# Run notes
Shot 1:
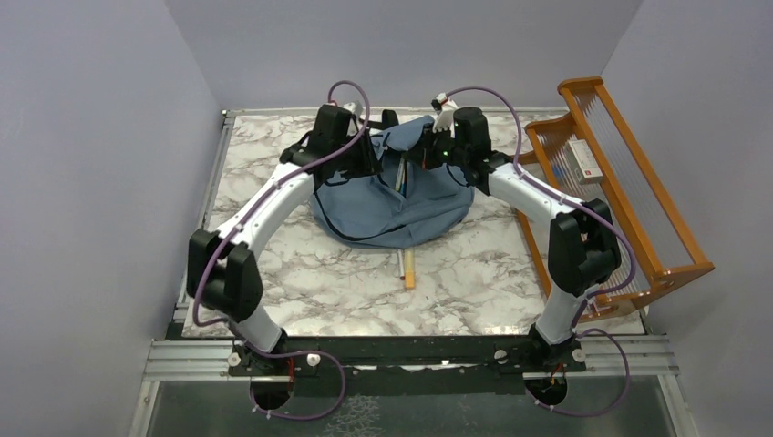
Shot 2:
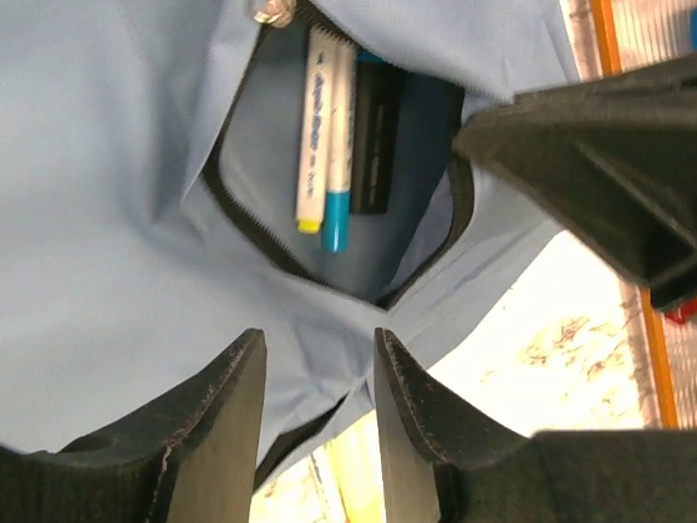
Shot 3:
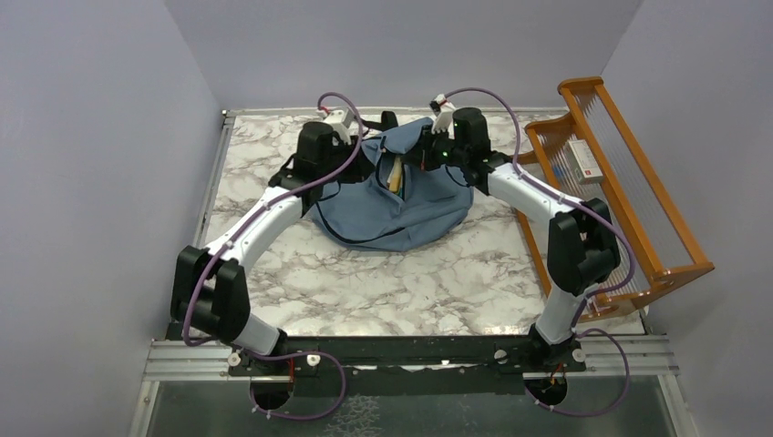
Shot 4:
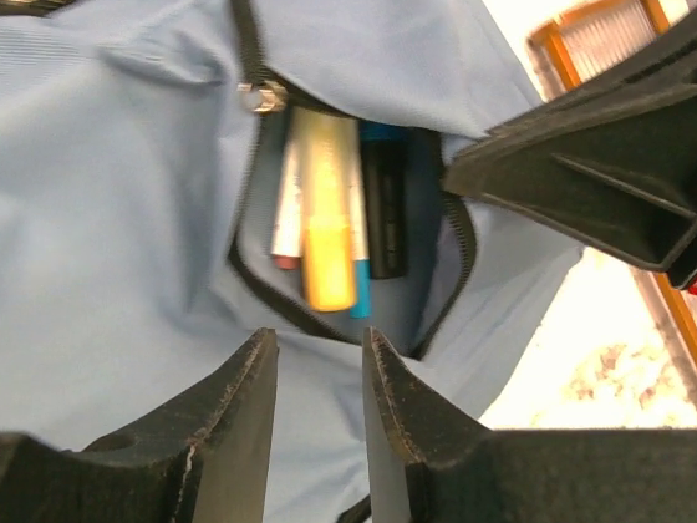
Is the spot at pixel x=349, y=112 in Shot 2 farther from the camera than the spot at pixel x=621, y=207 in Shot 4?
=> yes
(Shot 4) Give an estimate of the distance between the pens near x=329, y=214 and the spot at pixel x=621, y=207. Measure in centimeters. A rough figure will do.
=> about 13 cm
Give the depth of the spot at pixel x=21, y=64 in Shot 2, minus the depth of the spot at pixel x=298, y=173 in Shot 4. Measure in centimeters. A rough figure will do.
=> -9 cm
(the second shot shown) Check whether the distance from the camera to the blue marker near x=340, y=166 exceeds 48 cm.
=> no
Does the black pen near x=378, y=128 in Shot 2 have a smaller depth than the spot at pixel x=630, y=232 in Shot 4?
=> no
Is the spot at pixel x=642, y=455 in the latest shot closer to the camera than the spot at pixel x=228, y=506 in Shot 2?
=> yes
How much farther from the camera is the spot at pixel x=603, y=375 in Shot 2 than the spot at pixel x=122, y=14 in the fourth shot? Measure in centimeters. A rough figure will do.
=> 28 cm
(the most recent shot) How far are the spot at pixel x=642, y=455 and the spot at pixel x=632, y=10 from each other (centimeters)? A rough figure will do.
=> about 65 cm
